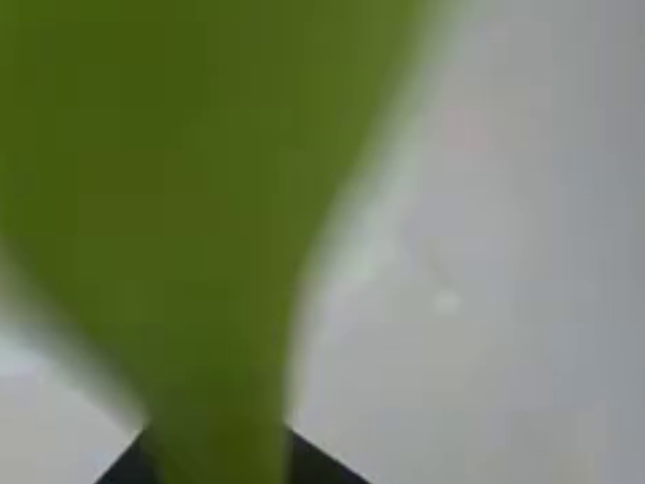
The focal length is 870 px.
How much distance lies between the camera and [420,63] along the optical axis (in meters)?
0.171

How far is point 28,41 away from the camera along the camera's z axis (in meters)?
0.132

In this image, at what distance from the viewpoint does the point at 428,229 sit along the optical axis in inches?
7.77

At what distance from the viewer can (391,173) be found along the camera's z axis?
0.613ft

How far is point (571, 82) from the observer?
180 mm

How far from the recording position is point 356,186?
7.25 inches

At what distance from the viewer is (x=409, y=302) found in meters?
0.204

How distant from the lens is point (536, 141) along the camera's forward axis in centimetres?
18.7
